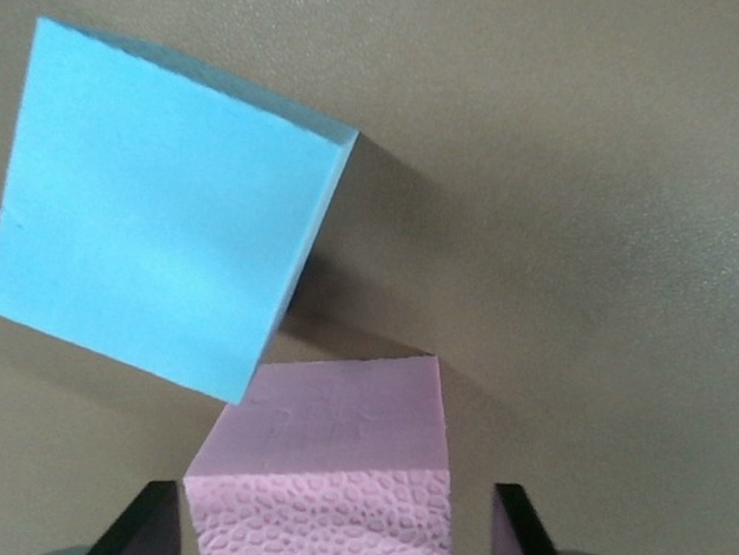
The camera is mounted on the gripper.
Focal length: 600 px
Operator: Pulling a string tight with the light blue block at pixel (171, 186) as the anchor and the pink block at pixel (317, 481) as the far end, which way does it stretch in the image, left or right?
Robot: right
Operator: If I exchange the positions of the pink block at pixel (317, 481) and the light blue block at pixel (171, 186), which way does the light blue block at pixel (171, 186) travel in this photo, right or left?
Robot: right
